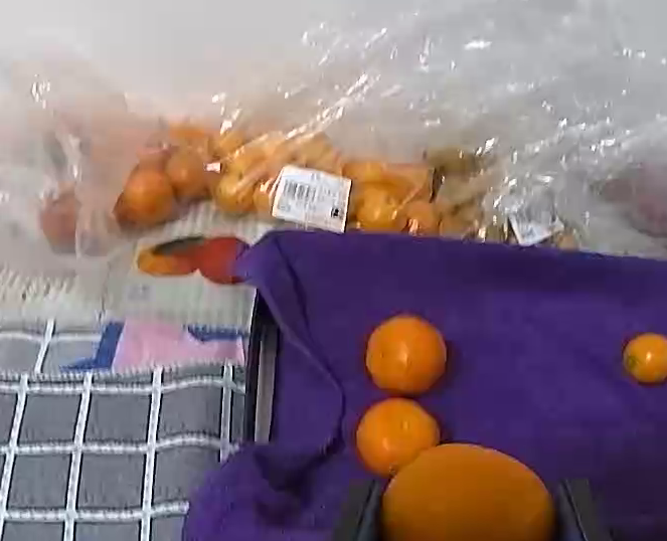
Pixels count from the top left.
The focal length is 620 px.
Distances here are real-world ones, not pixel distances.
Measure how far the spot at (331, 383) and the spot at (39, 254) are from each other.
About 18.0 centimetres.
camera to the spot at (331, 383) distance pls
33.7 centimetres or so.
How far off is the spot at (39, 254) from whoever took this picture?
About 32.0 centimetres from the camera.
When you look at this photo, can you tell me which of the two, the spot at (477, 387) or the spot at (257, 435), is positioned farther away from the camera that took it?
That would be the spot at (477, 387).
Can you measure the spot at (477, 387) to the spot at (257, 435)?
Looks like 13.2 centimetres.
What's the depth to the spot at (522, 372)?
35.8 centimetres from the camera.
